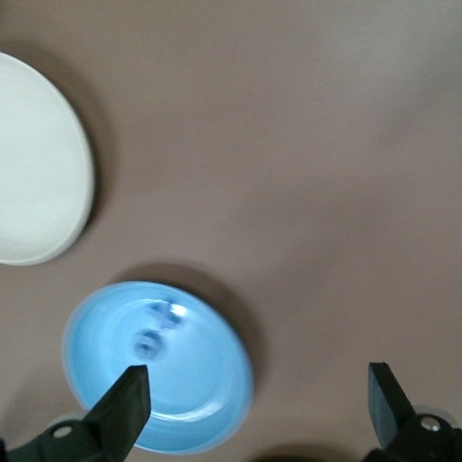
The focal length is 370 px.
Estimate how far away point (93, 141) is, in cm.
34.3
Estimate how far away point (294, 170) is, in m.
0.322
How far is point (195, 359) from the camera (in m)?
0.373
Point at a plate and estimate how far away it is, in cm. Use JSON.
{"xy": [33, 156], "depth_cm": 35.4}
